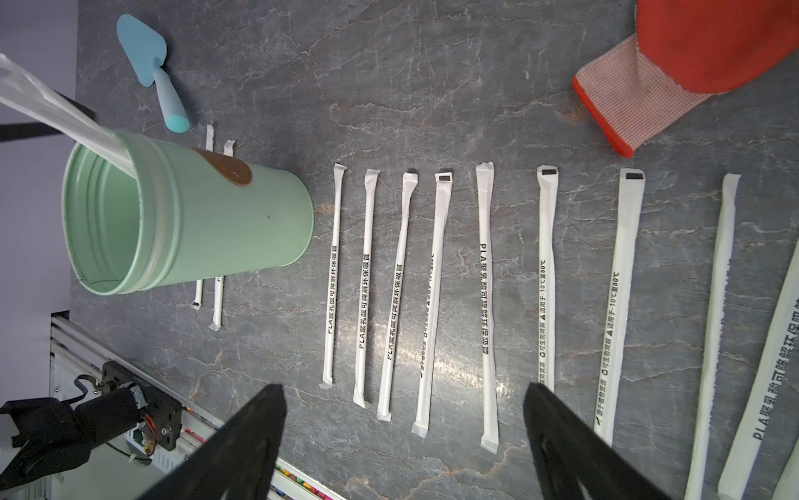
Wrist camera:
fingertip move to the red glove: 191 millimetres right, 112 millimetres up, 152 millimetres forward
